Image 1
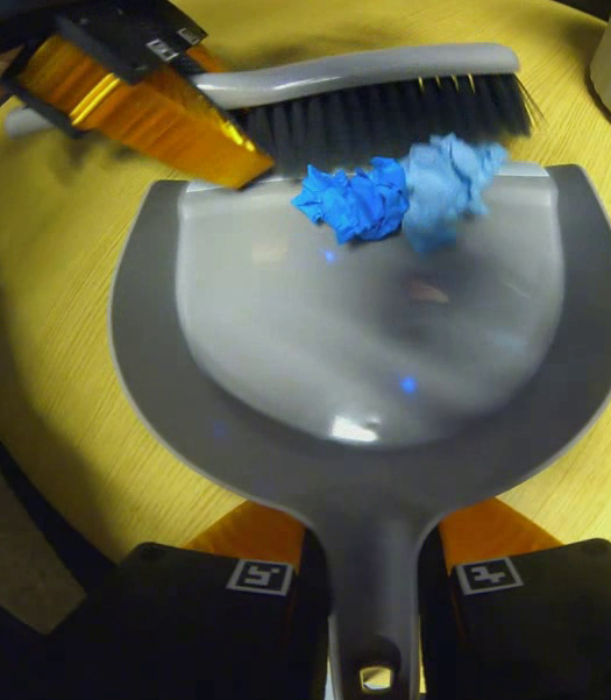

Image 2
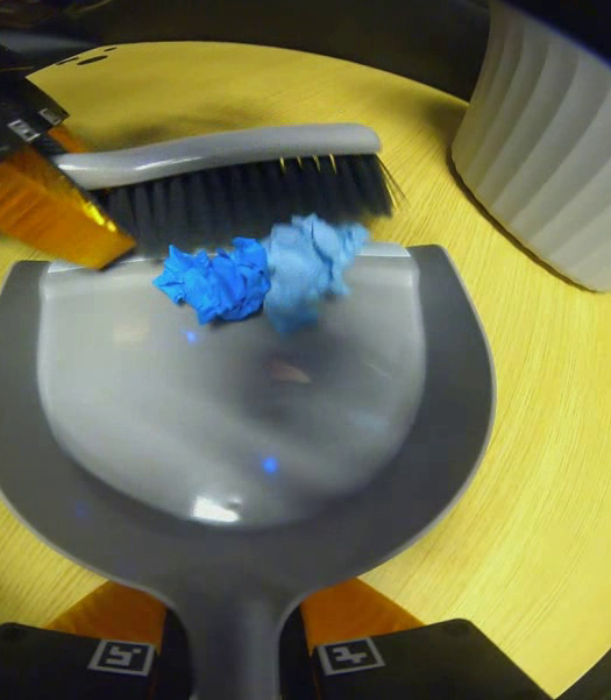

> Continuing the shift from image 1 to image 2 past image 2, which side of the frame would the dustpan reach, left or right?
left
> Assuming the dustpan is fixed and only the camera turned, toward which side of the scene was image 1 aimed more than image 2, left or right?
left
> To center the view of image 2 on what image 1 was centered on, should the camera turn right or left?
left
